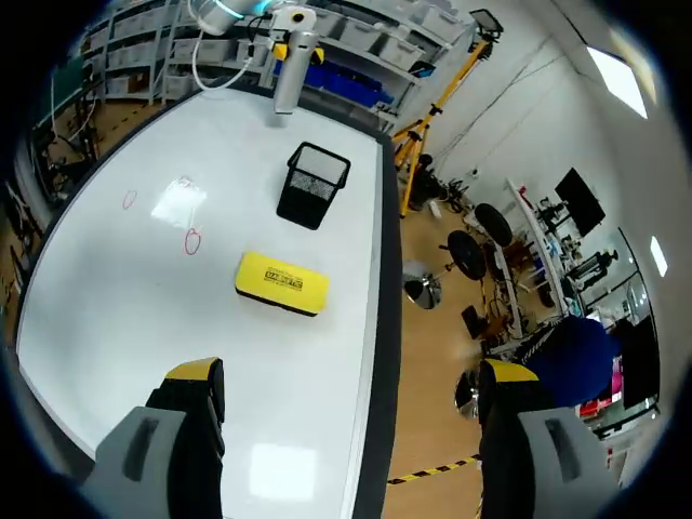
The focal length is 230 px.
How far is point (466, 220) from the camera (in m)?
2.384
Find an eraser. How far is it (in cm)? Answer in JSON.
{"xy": [280, 284], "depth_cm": 25.5}
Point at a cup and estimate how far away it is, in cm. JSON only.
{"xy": [314, 183], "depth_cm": 27.2}
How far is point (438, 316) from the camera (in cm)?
149.1
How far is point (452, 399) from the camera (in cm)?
119.7
